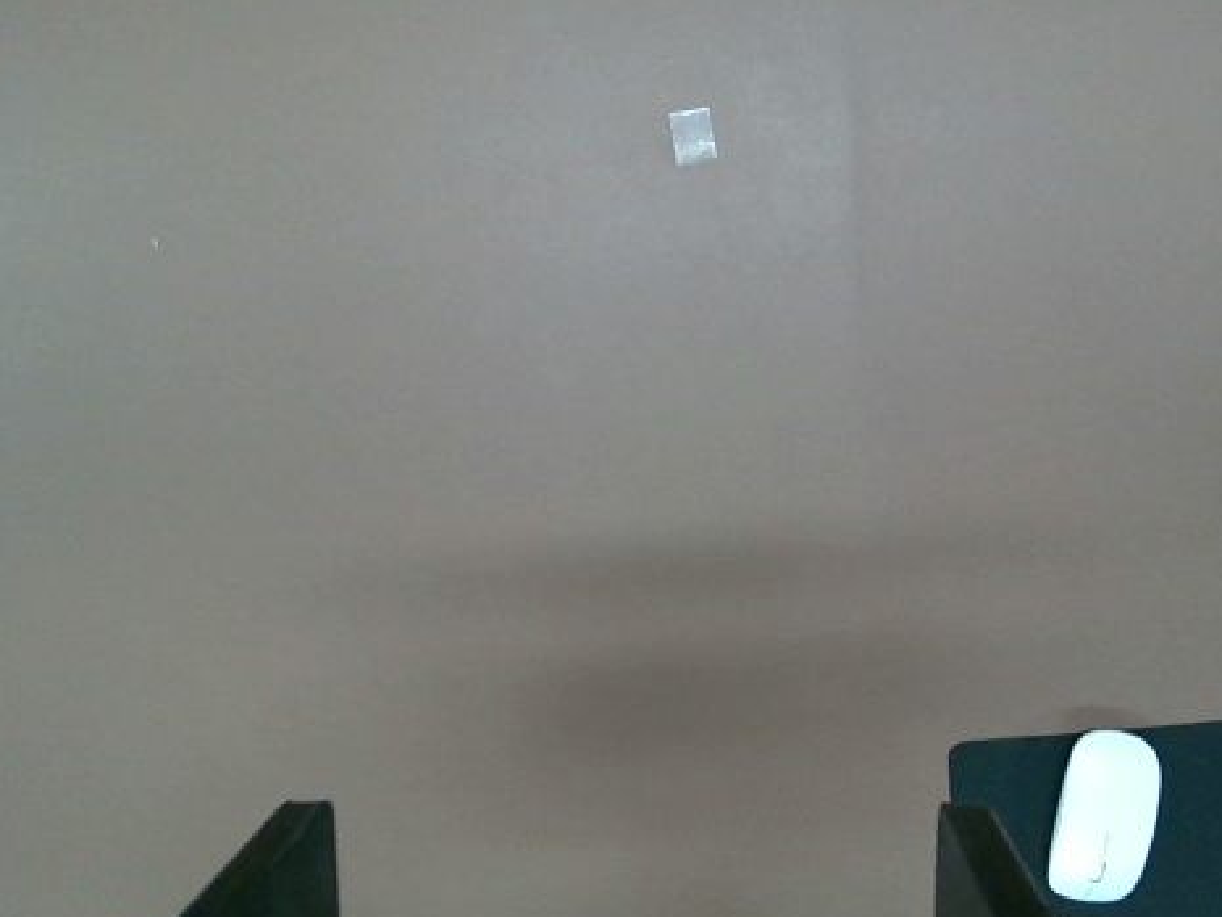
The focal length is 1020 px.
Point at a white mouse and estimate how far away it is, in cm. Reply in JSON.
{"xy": [1110, 786], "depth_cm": 62.1}
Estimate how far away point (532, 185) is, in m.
0.597
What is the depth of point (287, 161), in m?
0.598
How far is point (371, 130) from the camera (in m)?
0.594
